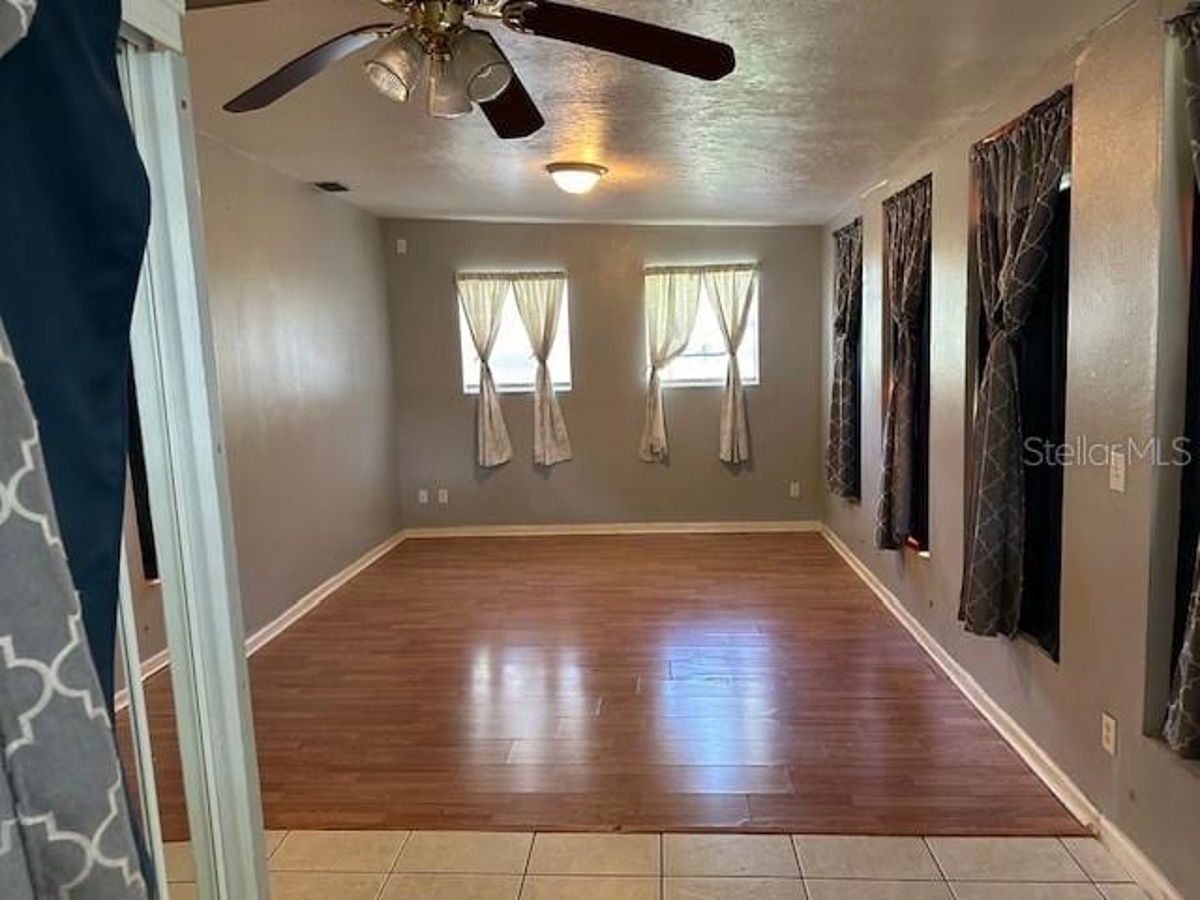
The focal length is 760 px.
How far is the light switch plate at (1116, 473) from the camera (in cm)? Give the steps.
Edges: (1118, 450), (1116, 491)
Physical size: about 11.6 cm
Size in pixels = sqrt((1118 - 1116)^2 + (491 - 450)^2) = 41 px
Distance = focal length * physical size / size in pixels = 760 * 11.6 / 41 = 215.0 cm
